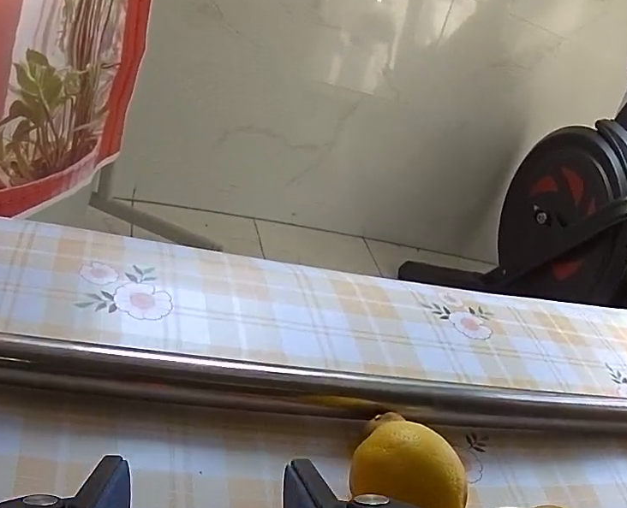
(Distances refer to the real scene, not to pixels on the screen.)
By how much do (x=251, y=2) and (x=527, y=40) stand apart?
685 millimetres

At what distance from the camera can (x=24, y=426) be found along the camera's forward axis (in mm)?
287

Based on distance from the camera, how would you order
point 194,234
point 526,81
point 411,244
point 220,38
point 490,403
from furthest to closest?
point 411,244
point 526,81
point 194,234
point 220,38
point 490,403

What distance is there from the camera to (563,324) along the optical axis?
1.899 ft

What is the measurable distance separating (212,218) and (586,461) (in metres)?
1.18

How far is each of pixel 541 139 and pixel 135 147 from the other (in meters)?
0.95

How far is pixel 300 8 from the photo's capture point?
130.4 cm

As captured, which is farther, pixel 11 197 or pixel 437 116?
pixel 437 116

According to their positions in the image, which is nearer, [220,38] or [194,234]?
[220,38]

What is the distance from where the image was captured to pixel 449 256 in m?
1.74

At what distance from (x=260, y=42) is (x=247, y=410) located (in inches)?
44.08

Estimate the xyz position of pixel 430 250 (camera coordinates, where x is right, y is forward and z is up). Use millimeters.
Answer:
(318, 1724, 14)

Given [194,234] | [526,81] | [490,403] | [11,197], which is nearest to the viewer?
[490,403]

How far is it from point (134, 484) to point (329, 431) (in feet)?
0.40

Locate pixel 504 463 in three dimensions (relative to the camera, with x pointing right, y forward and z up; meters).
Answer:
(0.127, 0.386, -0.130)

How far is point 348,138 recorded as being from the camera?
4.919 feet

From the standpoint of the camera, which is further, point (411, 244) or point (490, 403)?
point (411, 244)

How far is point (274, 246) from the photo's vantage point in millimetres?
1492

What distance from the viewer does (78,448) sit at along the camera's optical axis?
11.37 inches

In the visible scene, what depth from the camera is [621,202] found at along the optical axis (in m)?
1.17

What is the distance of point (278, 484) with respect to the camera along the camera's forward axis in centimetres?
31.4

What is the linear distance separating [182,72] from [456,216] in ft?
2.65

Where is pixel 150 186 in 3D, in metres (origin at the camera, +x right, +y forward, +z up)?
(-0.363, 1.411, 0.155)
